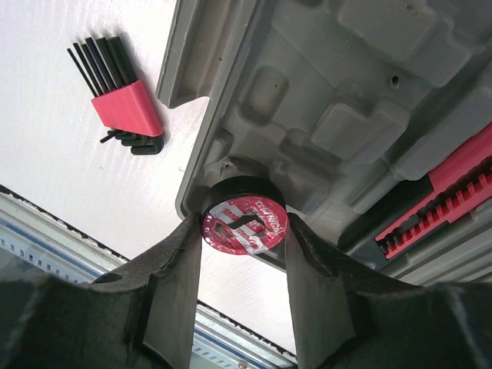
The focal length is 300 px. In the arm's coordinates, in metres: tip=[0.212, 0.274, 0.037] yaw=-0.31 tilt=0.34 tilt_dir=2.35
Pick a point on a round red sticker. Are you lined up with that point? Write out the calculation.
Round red sticker: pixel (245, 224)
Where the gripper would land: (244, 218)
Gap right in the image ≈ 0.005 m
Gap up in the image ≈ 0.010 m
Image right, in the arm's axes = (cos(yaw), sin(yaw)) = (cos(-0.31), sin(-0.31)) = (0.952, -0.305)
Image up, in the arm's axes = (-sin(yaw), cos(yaw)) = (0.305, 0.952)
Move = gap right × image right + gap up × image up = 0.005 × (0.952, -0.305) + 0.010 × (0.305, 0.952) = (0.008, 0.008) m
Target = tip + move = (0.212, 0.274) + (0.008, 0.008) = (0.220, 0.282) m
Distance to move = √(0.008² + 0.008²) = 0.011 m
Lined up (within 0.02 m)? 0.011 < 0.02, so yes
